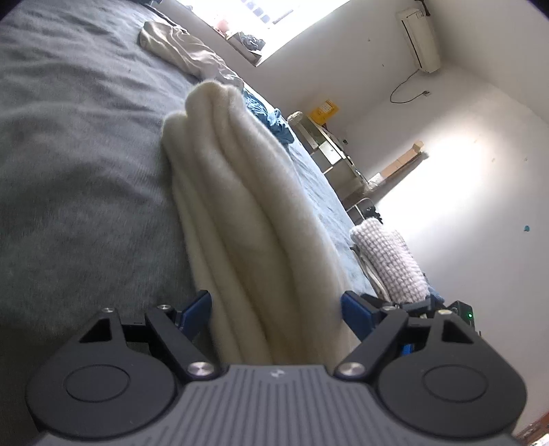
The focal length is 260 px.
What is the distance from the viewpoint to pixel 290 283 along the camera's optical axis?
0.494ft

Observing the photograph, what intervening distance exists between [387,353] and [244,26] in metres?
2.960

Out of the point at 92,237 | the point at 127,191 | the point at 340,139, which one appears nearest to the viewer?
the point at 92,237

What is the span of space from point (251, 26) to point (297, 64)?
82.8 centimetres

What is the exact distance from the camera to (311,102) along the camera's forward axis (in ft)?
7.135

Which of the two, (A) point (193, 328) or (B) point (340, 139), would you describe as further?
(B) point (340, 139)

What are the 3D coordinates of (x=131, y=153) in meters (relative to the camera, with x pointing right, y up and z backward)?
(-0.128, 0.071, -0.192)

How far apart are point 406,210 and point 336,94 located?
1290mm

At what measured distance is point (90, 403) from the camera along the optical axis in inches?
1.57

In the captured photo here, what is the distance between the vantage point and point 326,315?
13.0 cm

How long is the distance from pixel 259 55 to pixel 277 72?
0.243 metres

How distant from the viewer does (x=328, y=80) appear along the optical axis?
2061 millimetres

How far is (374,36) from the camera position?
5.873 feet

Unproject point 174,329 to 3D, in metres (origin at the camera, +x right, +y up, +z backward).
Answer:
(-0.037, -0.034, -0.082)

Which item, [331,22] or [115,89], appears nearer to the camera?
[115,89]

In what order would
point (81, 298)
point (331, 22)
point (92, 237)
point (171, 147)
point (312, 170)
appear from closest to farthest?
point (81, 298), point (92, 237), point (171, 147), point (312, 170), point (331, 22)

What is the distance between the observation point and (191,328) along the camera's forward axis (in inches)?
4.28

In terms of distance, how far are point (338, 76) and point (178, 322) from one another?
8.417 feet

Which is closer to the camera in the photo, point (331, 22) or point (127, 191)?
point (127, 191)

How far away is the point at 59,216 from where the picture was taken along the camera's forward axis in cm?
10.7

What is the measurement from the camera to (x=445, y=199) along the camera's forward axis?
1745mm

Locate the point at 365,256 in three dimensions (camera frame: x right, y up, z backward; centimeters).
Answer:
(22.8, -5.5, -62.3)

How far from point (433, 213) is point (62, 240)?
2.175m
